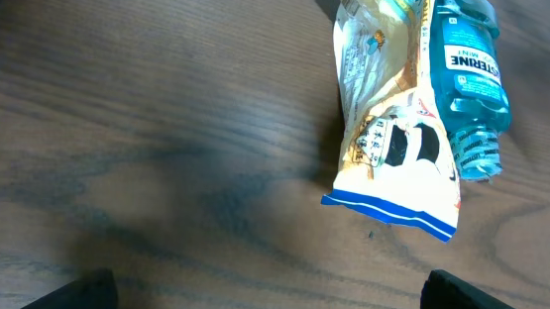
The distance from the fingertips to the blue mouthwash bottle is 23.2 cm.
